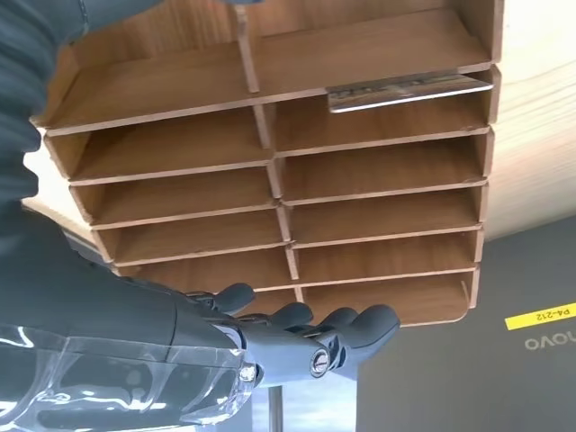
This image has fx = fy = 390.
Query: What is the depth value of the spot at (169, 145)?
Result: ~20.0 cm.
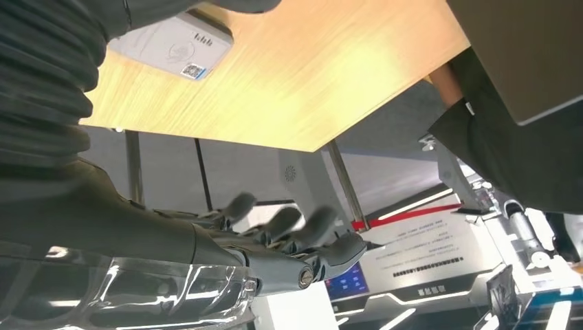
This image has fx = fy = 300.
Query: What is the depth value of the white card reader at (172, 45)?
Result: ~33.5 cm.
